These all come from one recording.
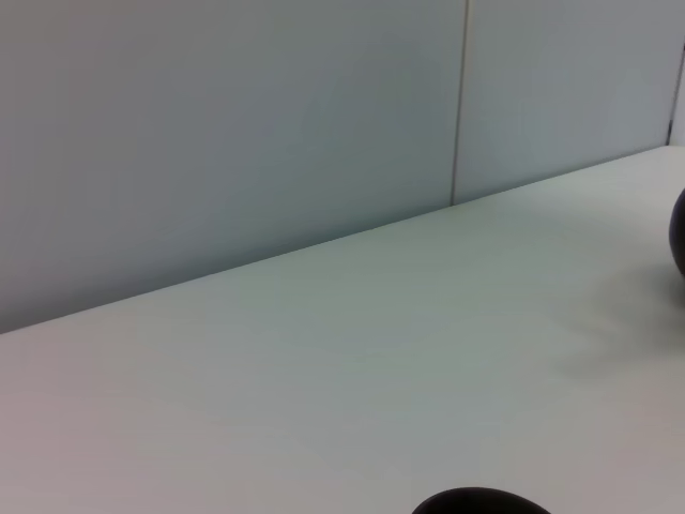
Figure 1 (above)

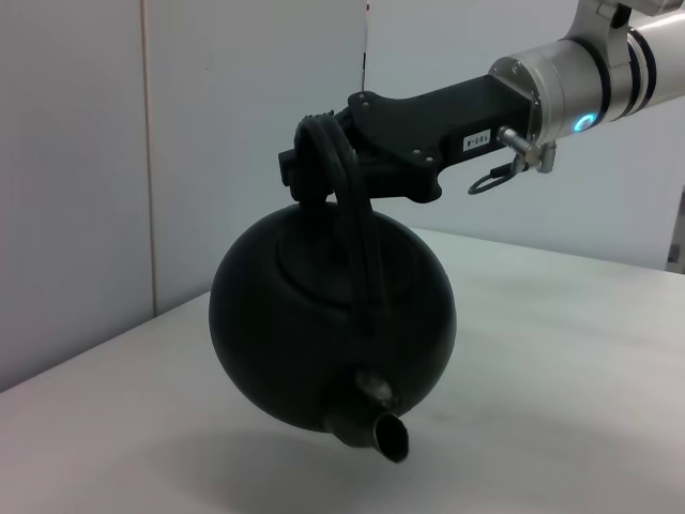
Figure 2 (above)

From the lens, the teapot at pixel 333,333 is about 0.29 m away.
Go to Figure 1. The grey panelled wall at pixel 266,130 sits 0.45 m from the camera.
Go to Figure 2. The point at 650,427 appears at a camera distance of 0.44 m.
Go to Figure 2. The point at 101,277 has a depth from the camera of 0.51 m.
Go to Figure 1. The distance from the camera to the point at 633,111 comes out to 0.75 m.
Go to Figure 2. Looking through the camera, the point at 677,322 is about 0.61 m away.
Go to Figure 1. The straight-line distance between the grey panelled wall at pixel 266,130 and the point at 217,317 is 0.14 m.
